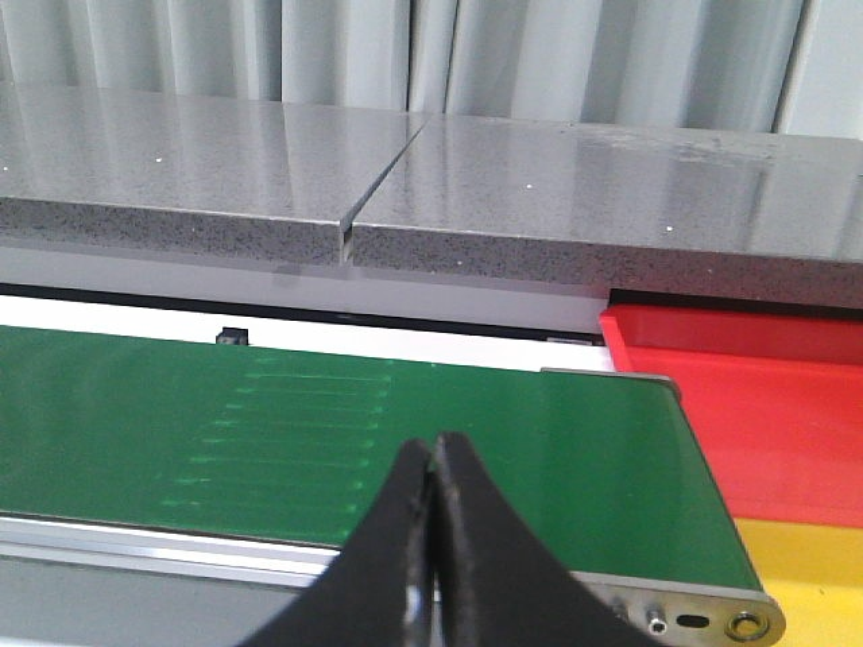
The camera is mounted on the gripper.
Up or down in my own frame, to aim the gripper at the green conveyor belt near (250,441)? Down
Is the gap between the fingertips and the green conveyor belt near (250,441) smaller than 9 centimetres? Nope
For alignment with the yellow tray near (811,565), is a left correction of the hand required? Nope
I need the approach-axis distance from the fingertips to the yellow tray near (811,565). 17.5 centimetres
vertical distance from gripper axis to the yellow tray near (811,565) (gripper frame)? 17.0 centimetres down
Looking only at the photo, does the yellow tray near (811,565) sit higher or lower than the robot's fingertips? Lower
